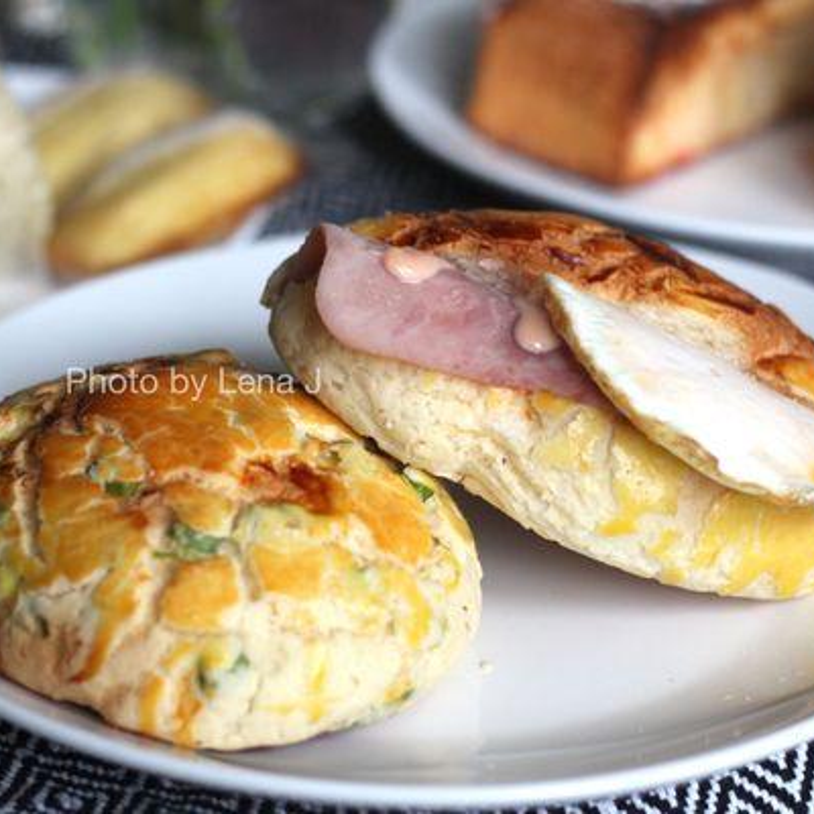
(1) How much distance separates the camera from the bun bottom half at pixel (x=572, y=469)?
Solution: 0.382 metres
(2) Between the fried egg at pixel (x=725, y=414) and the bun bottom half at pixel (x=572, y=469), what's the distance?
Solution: 0.027 metres
